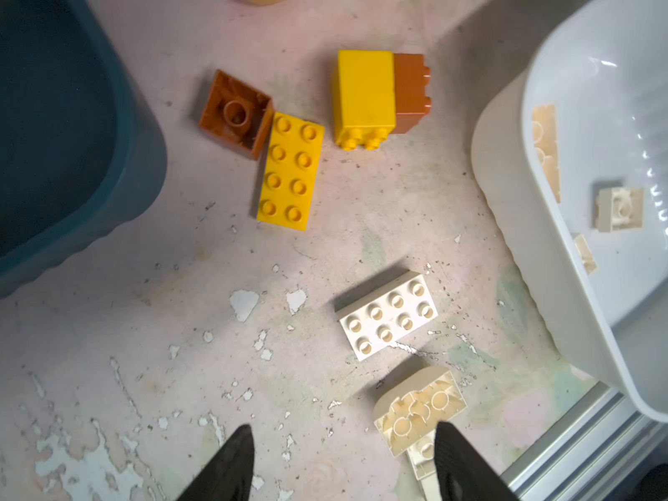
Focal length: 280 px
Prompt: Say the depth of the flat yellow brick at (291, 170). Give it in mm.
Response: Around 181 millimetres.

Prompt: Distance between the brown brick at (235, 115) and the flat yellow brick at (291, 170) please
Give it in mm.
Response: Looks like 41 millimetres.

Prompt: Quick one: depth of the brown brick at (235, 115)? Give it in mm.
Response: It's about 170 millimetres away.

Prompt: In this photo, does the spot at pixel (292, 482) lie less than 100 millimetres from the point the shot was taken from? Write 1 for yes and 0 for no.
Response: 0

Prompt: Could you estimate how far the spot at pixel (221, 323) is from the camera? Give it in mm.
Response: Roughly 190 millimetres.

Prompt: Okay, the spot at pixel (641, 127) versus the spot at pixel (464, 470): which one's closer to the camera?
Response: The spot at pixel (464, 470) is the nearer one.

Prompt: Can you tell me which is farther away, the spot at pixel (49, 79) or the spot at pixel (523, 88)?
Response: The spot at pixel (49, 79) is further away.

